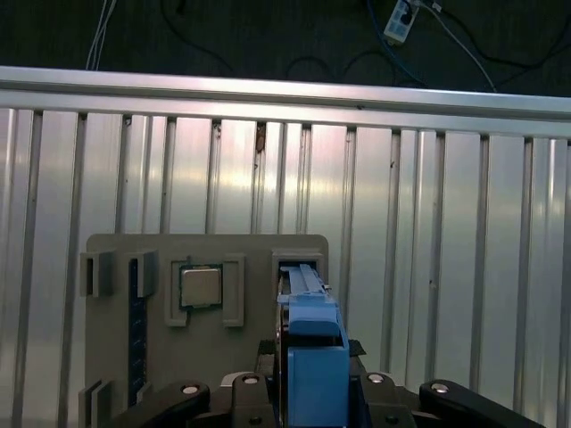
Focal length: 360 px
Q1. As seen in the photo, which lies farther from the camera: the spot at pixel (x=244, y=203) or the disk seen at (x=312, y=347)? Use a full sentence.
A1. Looking at the spot at pixel (x=244, y=203) and the disk seen at (x=312, y=347), the one further back is the spot at pixel (x=244, y=203).

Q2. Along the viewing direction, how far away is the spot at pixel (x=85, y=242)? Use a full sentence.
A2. Along the camera's viewing axis, the spot at pixel (x=85, y=242) is 30.9 centimetres out.

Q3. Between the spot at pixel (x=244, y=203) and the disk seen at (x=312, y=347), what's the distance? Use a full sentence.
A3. Going straight from the spot at pixel (x=244, y=203) to the disk seen at (x=312, y=347) covers 20.0 centimetres.

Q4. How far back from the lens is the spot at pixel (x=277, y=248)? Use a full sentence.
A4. The depth of the spot at pixel (x=277, y=248) is 30.0 centimetres.

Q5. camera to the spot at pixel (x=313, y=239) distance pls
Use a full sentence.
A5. Relative to the camera, the spot at pixel (x=313, y=239) sits at a depth of 30.3 centimetres.

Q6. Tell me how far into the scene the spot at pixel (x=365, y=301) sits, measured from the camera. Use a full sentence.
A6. From the lens, the spot at pixel (x=365, y=301) is about 30.9 centimetres away.

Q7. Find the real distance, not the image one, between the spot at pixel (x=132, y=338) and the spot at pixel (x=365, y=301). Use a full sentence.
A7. The straight-line distance between the spot at pixel (x=132, y=338) and the spot at pixel (x=365, y=301) is 19.4 centimetres.

